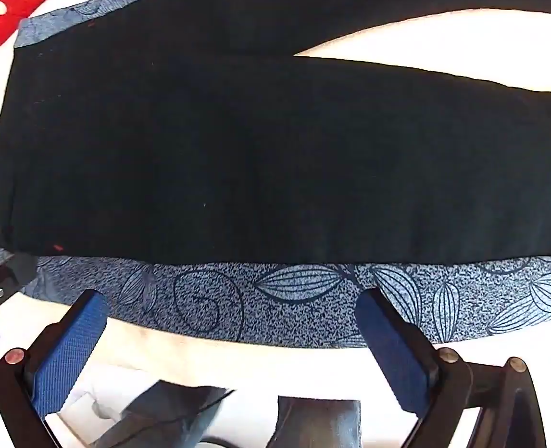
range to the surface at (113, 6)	22.2 centimetres
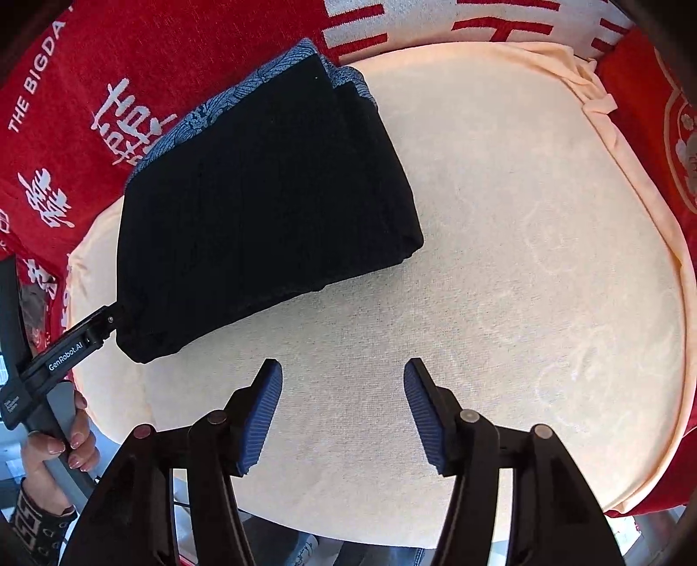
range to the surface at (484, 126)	15.0 centimetres
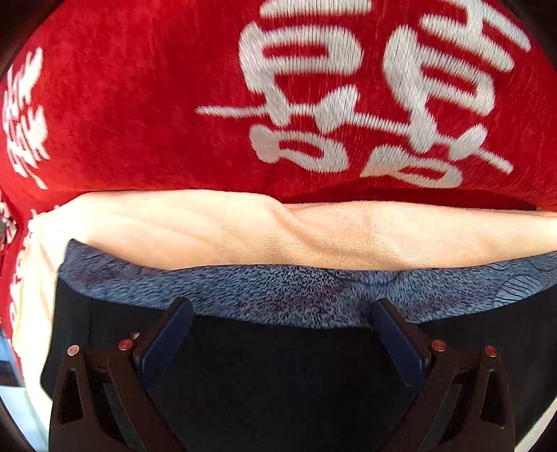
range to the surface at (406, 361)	7.2 centimetres
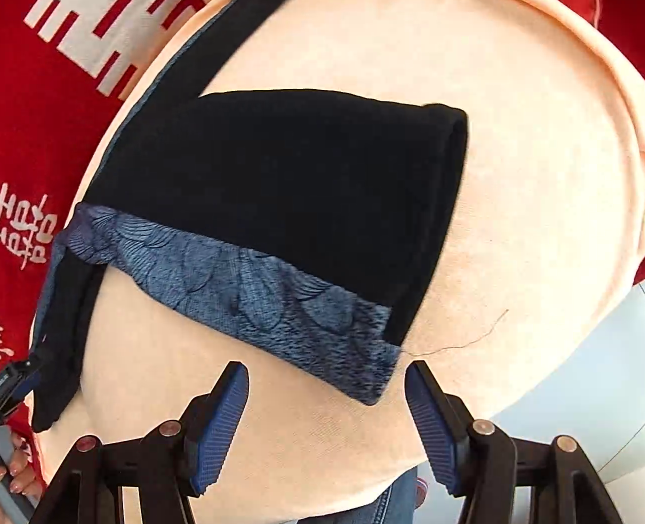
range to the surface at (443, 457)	6.7 centimetres
